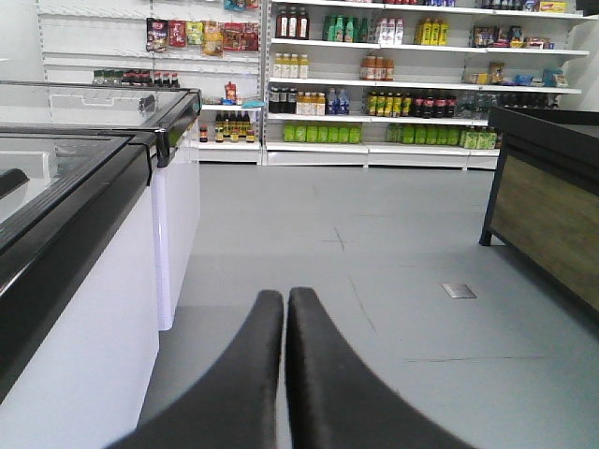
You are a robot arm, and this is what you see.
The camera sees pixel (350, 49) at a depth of 4.00 m.
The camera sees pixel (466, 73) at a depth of 4.15 m.
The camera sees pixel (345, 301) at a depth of 1.93 m.
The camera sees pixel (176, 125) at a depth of 1.12 m.
